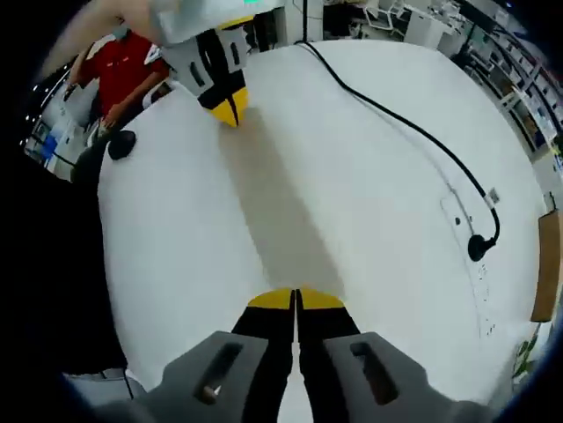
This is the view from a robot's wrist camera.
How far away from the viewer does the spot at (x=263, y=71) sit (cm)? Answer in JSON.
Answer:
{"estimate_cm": 29.0}
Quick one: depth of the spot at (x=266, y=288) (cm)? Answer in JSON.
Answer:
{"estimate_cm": 17.3}
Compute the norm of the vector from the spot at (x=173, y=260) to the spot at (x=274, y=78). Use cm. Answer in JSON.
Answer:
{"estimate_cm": 32.9}
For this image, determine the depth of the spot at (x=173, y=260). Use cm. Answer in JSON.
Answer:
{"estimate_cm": 18.9}
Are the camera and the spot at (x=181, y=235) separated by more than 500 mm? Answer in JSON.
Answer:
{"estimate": false}
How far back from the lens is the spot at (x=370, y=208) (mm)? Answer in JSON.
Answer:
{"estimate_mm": 190}
